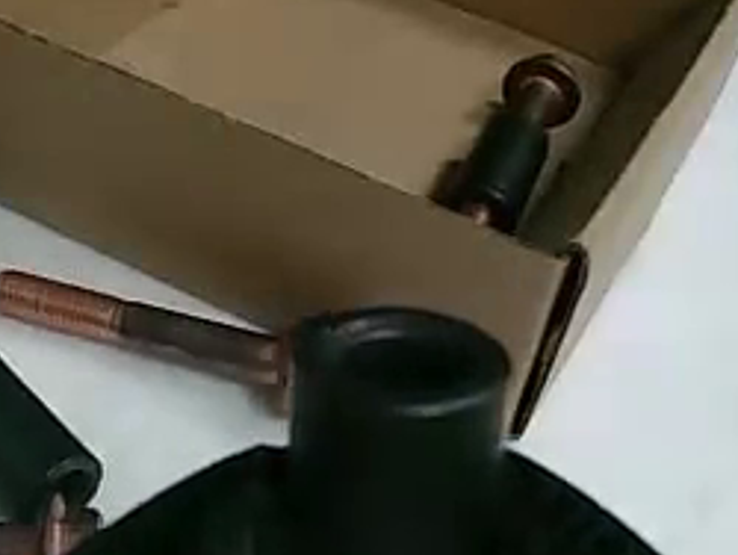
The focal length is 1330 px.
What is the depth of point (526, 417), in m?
0.277
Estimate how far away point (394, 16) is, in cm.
38.9
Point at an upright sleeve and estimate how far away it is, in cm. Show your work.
Pixel: (385, 526)
Edge pixels: (297, 524), (485, 530)
Apparent size = √((485 - 297)² + (530 - 524)²) = 188 px
Real size ≈ 1.8 cm
Depth = focal length × real size / apparent size = 1330 × 1.8 / 188 = 12.7 cm
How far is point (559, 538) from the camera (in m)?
0.122
